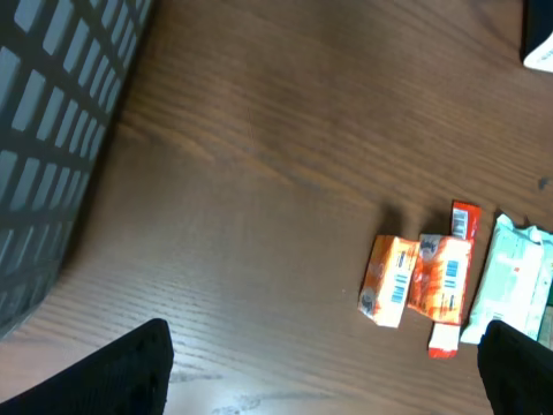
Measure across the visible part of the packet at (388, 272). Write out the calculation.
True span ≈ 7.4 cm
Opposite edges: (376, 323), (398, 237)
Span in pixels = √((398 − 376)² + (323 − 237)²) = 89 px
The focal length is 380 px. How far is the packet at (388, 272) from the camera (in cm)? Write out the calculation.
Depth = focal length × true span ÷ span in pixels = 380 × 7.4 ÷ 89 = 31.6 cm
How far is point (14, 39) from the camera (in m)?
0.137
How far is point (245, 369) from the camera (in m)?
0.336
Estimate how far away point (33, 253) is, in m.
0.218
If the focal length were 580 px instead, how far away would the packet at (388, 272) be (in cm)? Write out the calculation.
Depth = focal length × true span ÷ span in pixels = 580 × 7.4 ÷ 89 = 48.2 cm
